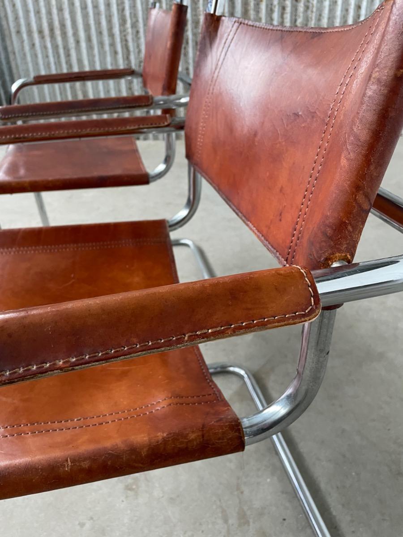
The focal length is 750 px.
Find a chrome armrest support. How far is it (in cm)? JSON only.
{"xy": [32, 83], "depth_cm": 185.1}
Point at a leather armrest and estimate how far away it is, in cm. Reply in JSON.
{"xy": [83, 75], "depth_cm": 186.1}
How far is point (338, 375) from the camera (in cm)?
154.7
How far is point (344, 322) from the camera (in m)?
1.68
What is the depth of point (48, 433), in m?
1.07
